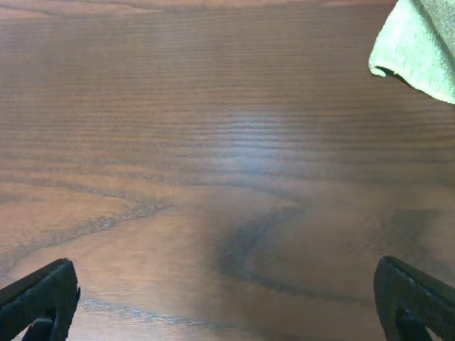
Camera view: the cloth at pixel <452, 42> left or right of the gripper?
Pretty sure it's right.
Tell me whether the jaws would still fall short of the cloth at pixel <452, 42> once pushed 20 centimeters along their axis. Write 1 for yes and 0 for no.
0
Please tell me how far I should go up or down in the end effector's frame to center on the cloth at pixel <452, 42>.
Move 6.5 centimeters up.
